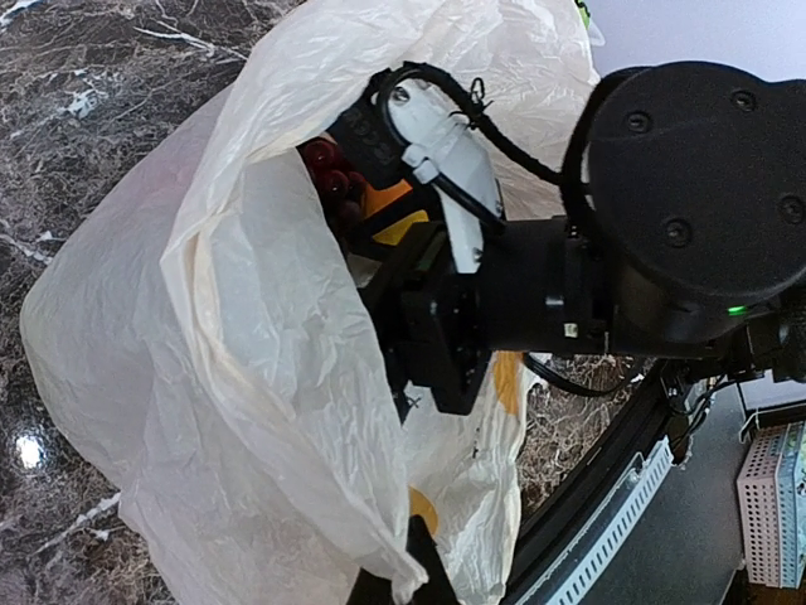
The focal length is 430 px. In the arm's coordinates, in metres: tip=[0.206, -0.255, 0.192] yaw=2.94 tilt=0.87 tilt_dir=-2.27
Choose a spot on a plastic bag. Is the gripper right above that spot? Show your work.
Plastic bag: at (205, 358)
Where the gripper would land: (256, 475)
Error right in the image ≈ -0.045 m
Error up in the image ≈ 0.038 m
Image right, in the arm's axes = (cos(yaw), sin(yaw)) = (cos(2.94), sin(2.94)) = (-0.980, 0.200)
Image up, in the arm's axes = (-sin(yaw), cos(yaw)) = (-0.200, -0.980)
Move = error right × image right + error up × image up = -0.045 × (-0.980, 0.200) + 0.038 × (-0.200, -0.980) = (0.036, -0.046) m
Target = tip + move = (0.206, -0.255) + (0.036, -0.046) = (0.242, -0.301) m
Distance to move = √(0.036² + (-0.046)²) = 0.058 m
Lined up (within 0.02 m)? 0.058 ≥ 0.02, so no
